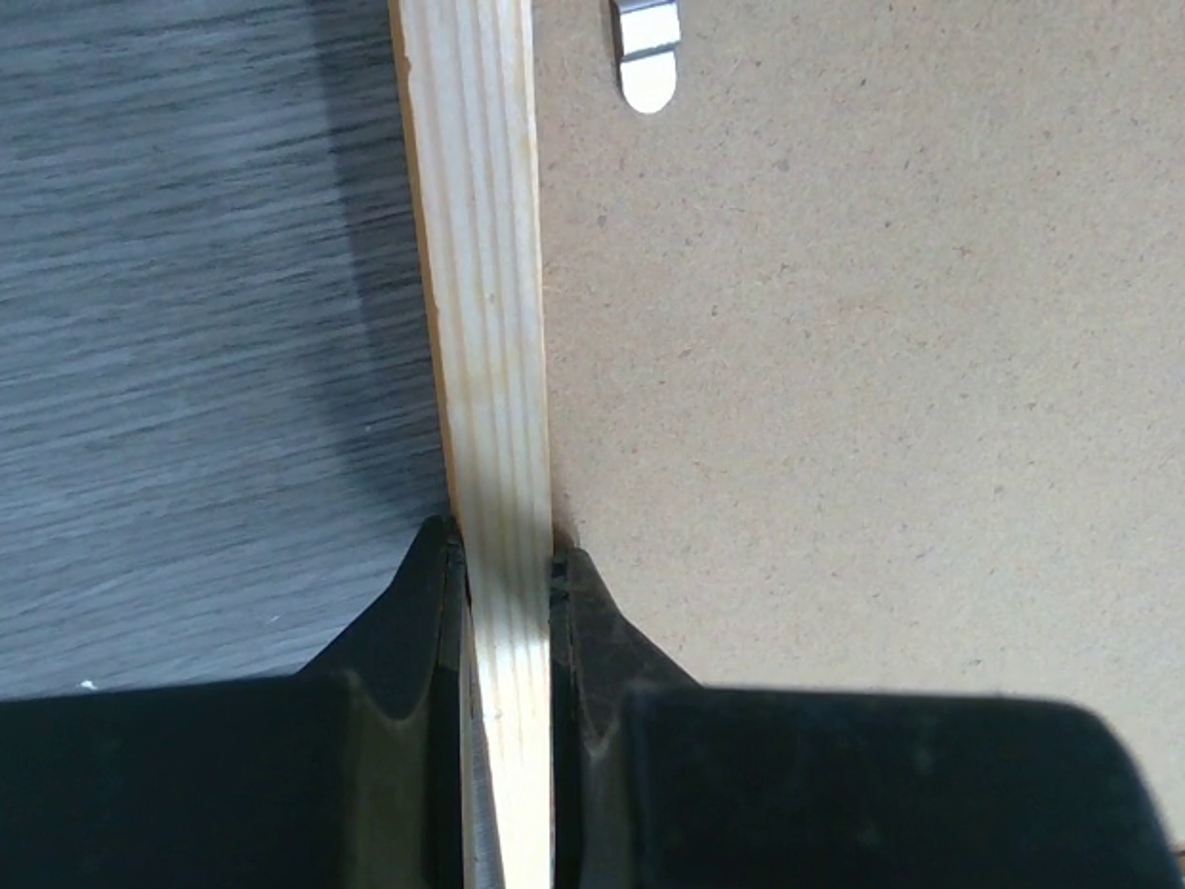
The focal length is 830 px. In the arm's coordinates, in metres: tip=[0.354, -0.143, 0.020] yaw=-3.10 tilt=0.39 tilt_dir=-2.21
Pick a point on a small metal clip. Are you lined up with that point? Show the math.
Small metal clip: at (655, 58)
Where the gripper would land: (514, 540)
Gap right in the picture ~ 0.020 m
Gap up in the picture ~ 0.082 m
Picture right, in the arm's axes = (cos(yaw), sin(yaw)) = (cos(-3.10), sin(-3.10)) = (-0.999, -0.042)
Picture up, in the arm's axes = (-sin(yaw), cos(yaw)) = (0.042, -0.999)
Move = gap right * picture right + gap up * picture up = 0.020 * (-0.999, -0.042) + 0.082 * (0.042, -0.999) = (-0.017, -0.083) m
New position = tip + move = (0.354, -0.143) + (-0.017, -0.083) = (0.337, -0.226) m
Length of the move = sqrt((-0.017)**2 + (-0.083)**2) = 0.085 m
Lined up (within 0.02 m)? 0.085 >= 0.02, so no
